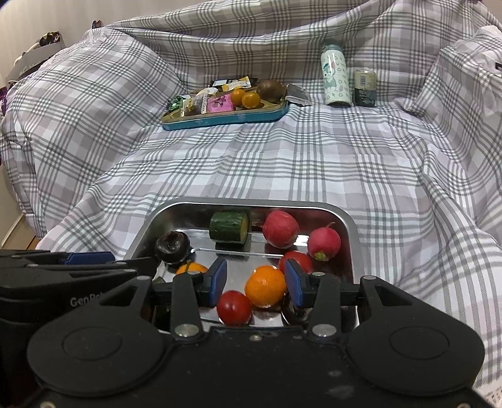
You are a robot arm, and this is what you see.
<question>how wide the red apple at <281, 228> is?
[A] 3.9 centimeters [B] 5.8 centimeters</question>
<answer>[A]</answer>
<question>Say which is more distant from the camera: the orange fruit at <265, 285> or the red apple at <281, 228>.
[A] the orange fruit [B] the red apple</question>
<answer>[B]</answer>
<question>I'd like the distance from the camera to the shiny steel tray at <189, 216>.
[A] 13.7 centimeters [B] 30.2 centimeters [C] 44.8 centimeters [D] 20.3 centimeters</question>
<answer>[B]</answer>
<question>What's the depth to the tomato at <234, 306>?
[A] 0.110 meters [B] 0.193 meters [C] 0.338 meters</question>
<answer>[B]</answer>
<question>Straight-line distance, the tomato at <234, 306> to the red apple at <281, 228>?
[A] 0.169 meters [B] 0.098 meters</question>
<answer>[B]</answer>
